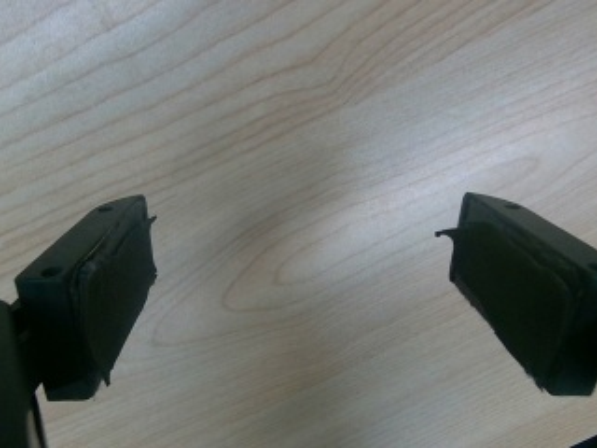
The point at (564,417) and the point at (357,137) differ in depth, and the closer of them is the point at (357,137).
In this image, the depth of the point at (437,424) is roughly 0.17 metres.
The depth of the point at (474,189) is 0.15 metres.
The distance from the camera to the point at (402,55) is 0.14 metres.
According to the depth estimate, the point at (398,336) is 0.16 metres from the camera.
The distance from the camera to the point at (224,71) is 0.13 metres.
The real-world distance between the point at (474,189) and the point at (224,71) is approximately 0.10 metres.
